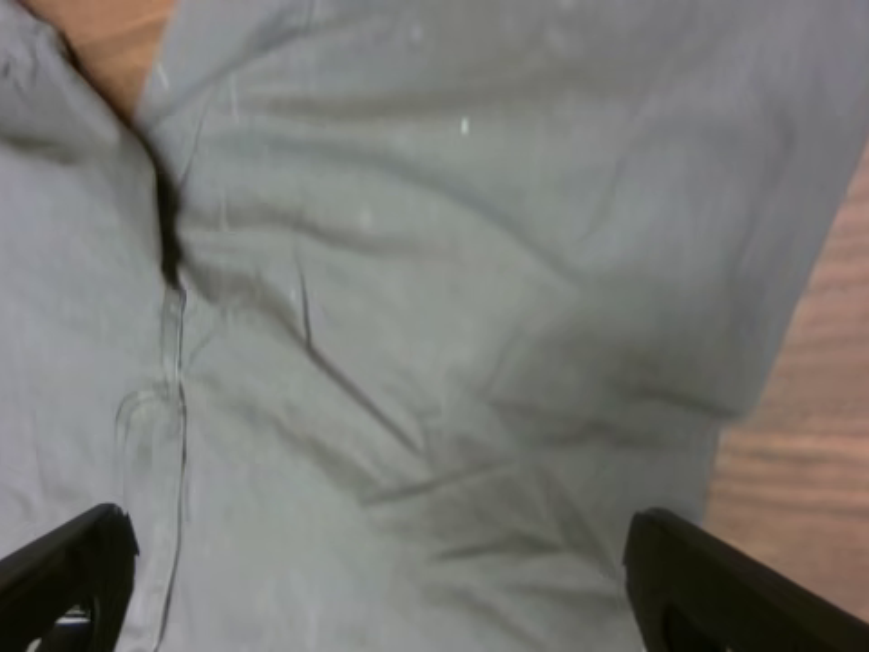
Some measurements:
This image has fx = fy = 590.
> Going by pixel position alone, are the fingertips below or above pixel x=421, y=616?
above
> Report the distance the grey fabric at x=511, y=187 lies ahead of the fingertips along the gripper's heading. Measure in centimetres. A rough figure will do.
18 centimetres
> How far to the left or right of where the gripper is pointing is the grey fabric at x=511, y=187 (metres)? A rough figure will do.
0.05 metres right
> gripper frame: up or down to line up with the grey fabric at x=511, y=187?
up
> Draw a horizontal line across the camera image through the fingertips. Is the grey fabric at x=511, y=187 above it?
yes
